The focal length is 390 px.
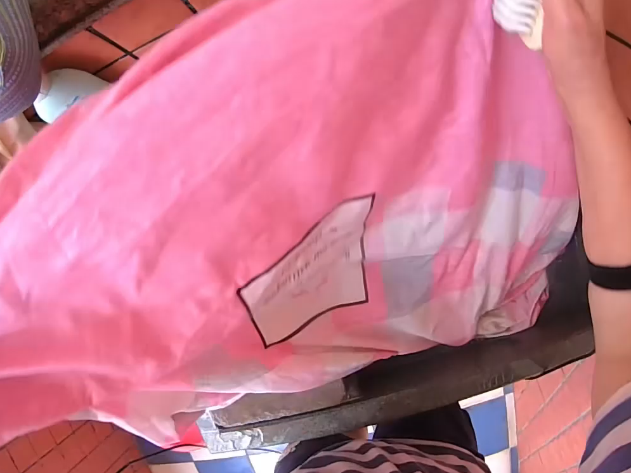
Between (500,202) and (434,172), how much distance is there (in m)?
0.115

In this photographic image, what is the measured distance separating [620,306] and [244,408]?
46.4 centimetres

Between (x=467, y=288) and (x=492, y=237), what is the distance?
0.294 ft

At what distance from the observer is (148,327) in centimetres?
26.6

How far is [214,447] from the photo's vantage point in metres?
0.519

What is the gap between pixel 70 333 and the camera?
0.227 metres

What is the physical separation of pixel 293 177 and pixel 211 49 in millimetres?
109

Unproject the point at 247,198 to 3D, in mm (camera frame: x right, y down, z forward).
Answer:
(-42, -24, 241)

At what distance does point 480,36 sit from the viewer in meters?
0.248

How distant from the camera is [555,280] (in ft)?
1.834

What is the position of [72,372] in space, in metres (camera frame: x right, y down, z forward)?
(-0.185, 0.099, 0.240)

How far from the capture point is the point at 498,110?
1.038ft

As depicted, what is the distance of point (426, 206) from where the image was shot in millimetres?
387

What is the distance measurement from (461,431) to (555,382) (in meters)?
0.560

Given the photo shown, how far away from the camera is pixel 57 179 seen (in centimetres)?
15.5

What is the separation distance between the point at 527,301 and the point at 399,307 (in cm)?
24.0

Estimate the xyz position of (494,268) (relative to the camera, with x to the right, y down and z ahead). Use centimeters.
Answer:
(23.8, 3.8, 47.8)

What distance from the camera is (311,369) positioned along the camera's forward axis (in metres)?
0.406
